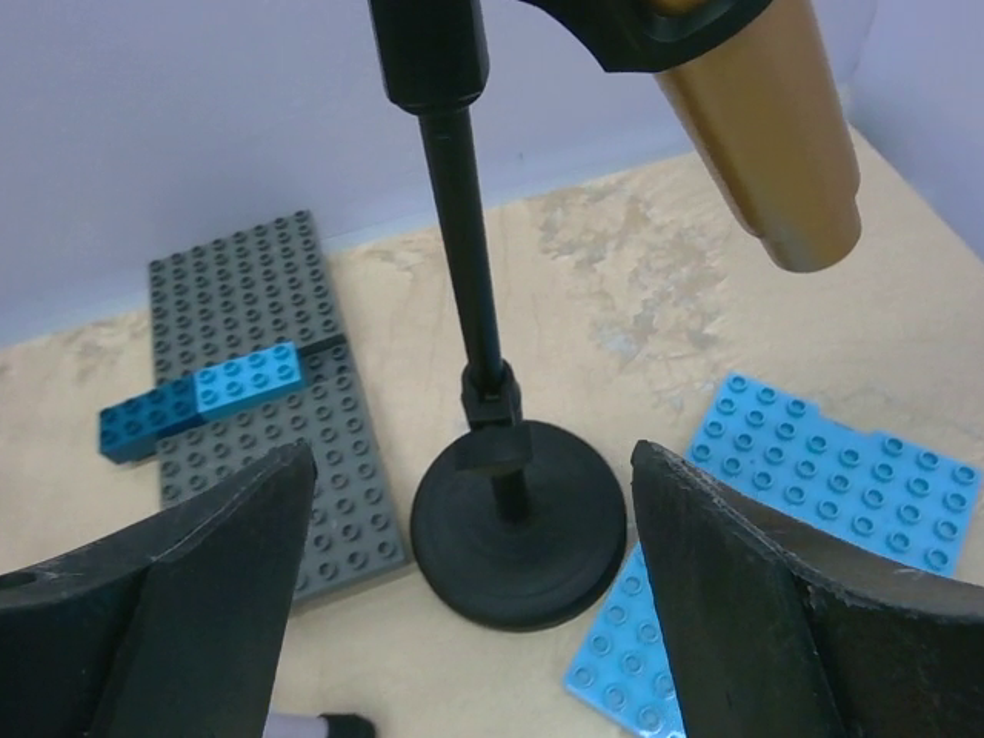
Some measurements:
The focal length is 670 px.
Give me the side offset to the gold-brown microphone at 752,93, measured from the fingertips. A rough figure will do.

Right by 6 cm.

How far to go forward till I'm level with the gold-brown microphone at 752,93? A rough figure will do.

5 cm.

